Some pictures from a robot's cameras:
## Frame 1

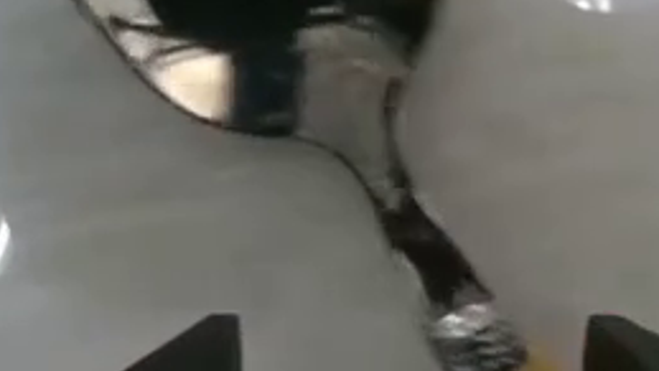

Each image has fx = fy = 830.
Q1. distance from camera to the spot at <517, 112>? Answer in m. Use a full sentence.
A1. The z-distance from the camera to the spot at <517, 112> is 0.123 meters.

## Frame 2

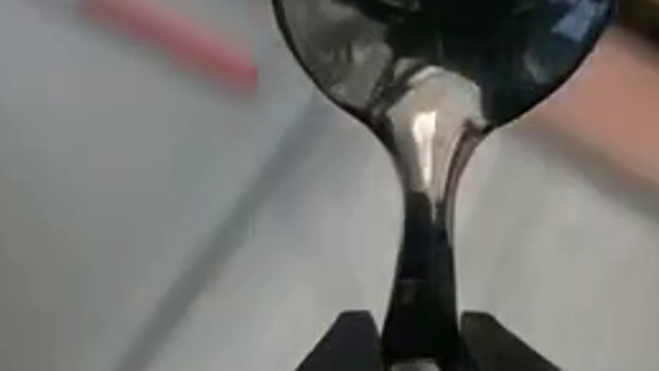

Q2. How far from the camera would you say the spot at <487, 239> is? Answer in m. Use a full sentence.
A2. The scene depth at the spot at <487, 239> is 0.429 meters.

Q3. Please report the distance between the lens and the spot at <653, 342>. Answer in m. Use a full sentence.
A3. The distance from the camera to the spot at <653, 342> comes out to 0.422 meters.

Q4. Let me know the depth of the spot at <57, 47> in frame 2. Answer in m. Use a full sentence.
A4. The camera is separated from the spot at <57, 47> in frame 2 by 0.408 meters.

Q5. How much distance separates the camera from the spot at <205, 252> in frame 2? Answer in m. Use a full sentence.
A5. Along the camera's viewing axis, the spot at <205, 252> in frame 2 is 0.359 meters out.

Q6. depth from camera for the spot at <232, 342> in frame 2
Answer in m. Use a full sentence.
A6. From where the picture was taken, the spot at <232, 342> in frame 2 is about 0.337 meters away.

